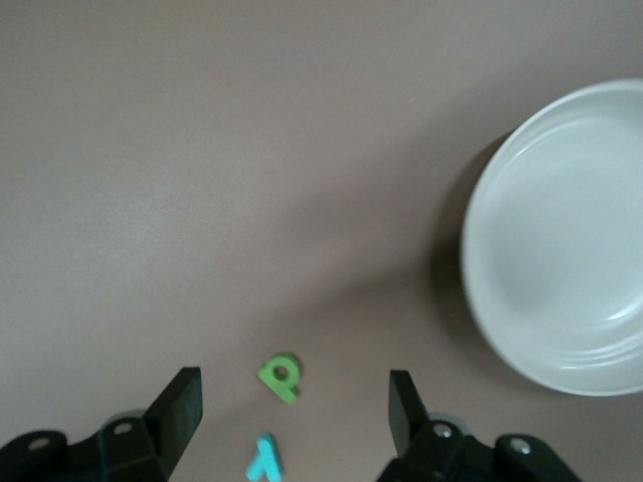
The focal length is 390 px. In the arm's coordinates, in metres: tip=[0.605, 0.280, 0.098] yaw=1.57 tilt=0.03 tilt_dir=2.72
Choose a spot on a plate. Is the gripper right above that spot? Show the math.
Plate: pixel (553, 231)
Where the gripper would land: (305, 315)
Offset right in the image ~ 0.167 m
Offset up in the image ~ 0.057 m
Image right, in the arm's axes = (cos(yaw), sin(yaw)) = (cos(1.57), sin(1.57)) = (0.001, 1.000)
Image up, in the arm's axes = (-sin(yaw), cos(yaw)) = (-1.000, 0.001)
Move = offset right * image right + offset up * image up = 0.167 * (0.001, 1.000) + 0.057 * (-1.000, 0.001) = (-0.057, 0.167) m
Target = tip + move = (0.605, 0.280) + (-0.057, 0.167) = (0.548, 0.447) m
Length of the move = sqrt((-0.057)**2 + 0.167**2) = 0.176 m
Lined up (within 0.02 m)? 0.176 >= 0.02, so no
